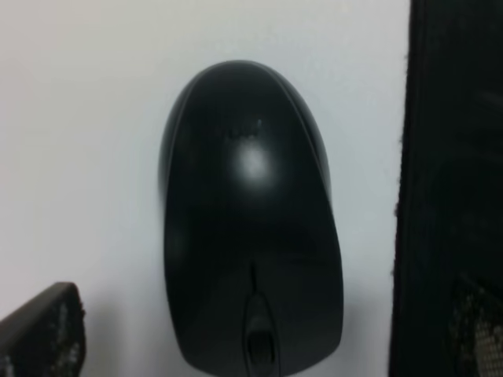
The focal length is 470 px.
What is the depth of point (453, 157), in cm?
17.2
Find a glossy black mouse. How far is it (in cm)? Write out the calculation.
Location: (254, 271)
Endpoints: (164, 228), (331, 211)
Size in pixels = sqrt((331 - 164)**2 + (228 - 211)**2) = 168 px
Actual size ~ 5.1 cm
Distance from the camera = focal length * actual size / size in pixels = 470 * 5.1 / 168 = 14.3 cm
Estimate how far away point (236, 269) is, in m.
0.142
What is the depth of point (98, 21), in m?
0.157
